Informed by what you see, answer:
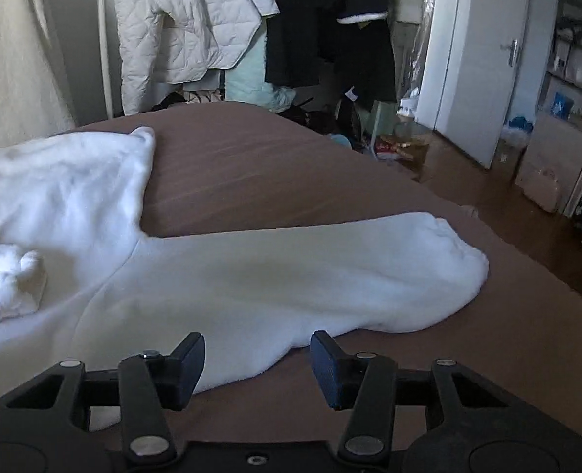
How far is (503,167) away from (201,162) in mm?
2806

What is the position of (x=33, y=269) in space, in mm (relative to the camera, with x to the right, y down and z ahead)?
(-269, 31, 314)

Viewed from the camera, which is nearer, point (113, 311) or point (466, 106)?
point (113, 311)

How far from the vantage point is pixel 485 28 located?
2.233 metres

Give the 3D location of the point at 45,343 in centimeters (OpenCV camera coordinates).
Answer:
(-21.6, 9.3, 26.2)

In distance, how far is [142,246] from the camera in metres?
0.395

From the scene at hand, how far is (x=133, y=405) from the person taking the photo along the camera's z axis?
0.217 feet

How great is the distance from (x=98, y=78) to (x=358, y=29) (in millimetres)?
1164

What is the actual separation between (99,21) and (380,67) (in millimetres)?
1375

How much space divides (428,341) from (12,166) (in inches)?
27.08

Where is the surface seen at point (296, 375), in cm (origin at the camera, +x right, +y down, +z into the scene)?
(0.6, 10.9, 27.6)

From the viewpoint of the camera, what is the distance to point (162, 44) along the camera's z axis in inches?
41.37

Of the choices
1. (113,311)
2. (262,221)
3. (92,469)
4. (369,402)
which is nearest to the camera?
(92,469)

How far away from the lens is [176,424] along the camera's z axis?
0.228 metres

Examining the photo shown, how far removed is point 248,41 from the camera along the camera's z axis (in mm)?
1142

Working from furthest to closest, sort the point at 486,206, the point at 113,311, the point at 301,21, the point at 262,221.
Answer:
the point at 486,206, the point at 301,21, the point at 262,221, the point at 113,311

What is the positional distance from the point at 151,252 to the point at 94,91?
3.247ft

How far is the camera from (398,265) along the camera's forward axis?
38.5 centimetres

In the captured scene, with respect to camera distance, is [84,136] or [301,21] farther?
[301,21]

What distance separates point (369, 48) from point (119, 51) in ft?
3.986

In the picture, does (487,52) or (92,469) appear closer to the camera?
(92,469)

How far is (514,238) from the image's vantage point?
6.091 feet

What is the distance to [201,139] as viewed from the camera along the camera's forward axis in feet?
2.216
